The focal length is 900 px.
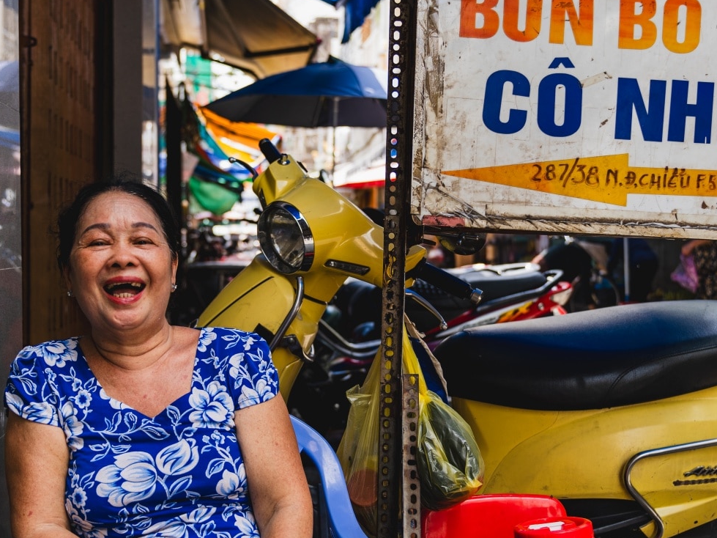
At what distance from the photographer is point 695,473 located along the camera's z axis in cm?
266

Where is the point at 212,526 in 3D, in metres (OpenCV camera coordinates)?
(-0.30, 0.54, 1.87)

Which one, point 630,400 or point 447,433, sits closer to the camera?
point 447,433

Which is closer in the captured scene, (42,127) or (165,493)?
(165,493)

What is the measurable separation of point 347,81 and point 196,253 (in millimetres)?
5159

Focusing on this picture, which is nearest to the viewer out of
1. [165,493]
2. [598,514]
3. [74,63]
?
[165,493]

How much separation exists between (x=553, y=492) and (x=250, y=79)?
44.8 ft

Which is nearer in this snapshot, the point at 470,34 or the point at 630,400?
the point at 470,34

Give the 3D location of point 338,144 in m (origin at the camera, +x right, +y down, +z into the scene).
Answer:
(-0.80, -5.01, 36.43)

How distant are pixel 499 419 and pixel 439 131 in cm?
97

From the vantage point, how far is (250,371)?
1.99 meters

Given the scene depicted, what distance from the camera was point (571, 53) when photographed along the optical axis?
7.04ft

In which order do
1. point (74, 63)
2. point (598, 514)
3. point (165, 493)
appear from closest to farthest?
point (165, 493)
point (598, 514)
point (74, 63)

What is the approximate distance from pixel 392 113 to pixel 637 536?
148 cm

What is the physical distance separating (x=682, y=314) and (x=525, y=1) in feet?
3.95

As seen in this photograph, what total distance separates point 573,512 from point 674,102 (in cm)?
123

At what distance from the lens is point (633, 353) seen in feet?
8.66

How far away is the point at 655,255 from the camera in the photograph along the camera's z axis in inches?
354

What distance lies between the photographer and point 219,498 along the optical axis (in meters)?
1.90

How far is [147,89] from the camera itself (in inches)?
228

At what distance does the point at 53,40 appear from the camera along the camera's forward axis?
3706 mm

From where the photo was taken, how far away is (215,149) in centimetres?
1436

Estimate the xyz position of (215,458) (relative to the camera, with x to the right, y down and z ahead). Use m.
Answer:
(-0.30, 0.40, 1.88)
